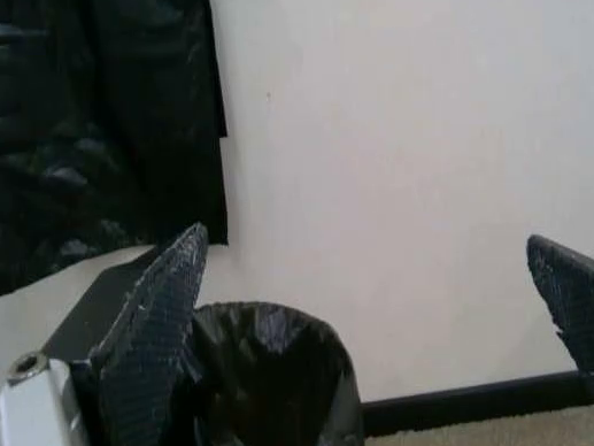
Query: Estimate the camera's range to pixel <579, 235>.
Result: ~539 millimetres
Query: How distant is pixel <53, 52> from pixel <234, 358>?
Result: ~354 millimetres
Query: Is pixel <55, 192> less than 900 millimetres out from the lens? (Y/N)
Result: Y
